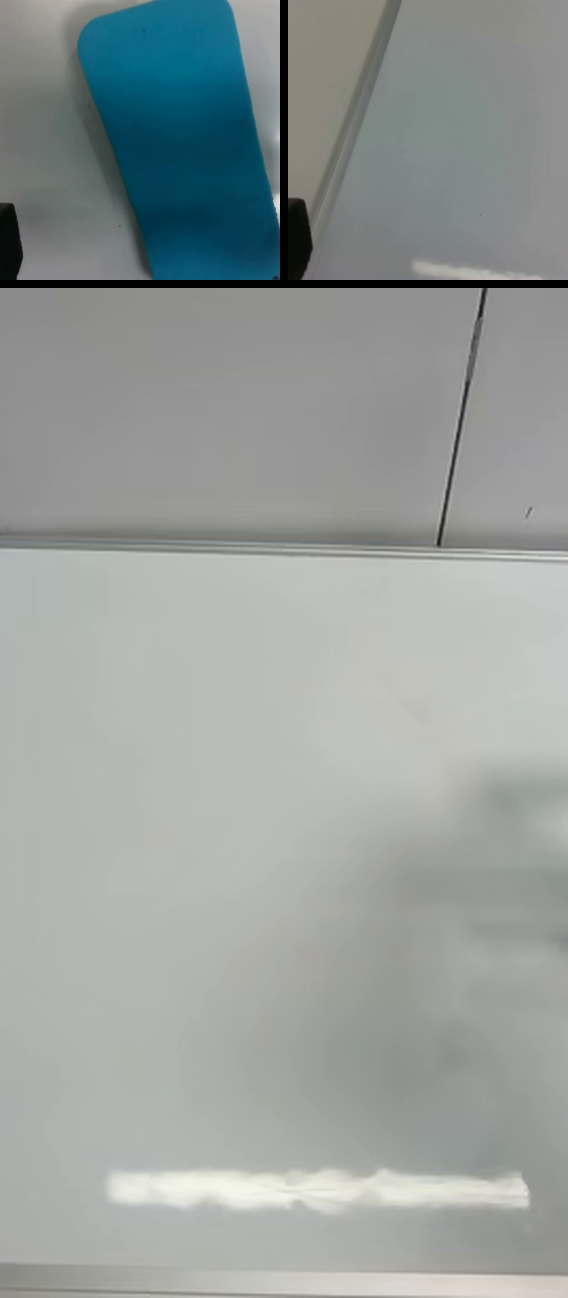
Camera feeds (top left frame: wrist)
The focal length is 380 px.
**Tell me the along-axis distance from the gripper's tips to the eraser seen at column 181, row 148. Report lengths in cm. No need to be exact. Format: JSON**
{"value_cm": 3}

